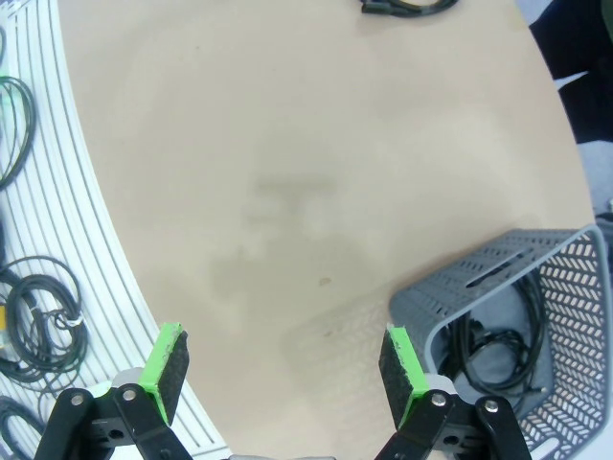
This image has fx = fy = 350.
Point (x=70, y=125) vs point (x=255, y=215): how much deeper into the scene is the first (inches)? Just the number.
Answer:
4.4
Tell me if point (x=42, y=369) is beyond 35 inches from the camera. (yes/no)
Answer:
No
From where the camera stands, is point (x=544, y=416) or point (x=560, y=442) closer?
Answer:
point (x=560, y=442)
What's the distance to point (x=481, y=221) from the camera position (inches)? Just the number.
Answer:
14.7
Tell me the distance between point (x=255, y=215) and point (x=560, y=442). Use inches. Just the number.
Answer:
19.4
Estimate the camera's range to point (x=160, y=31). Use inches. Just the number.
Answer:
12.8
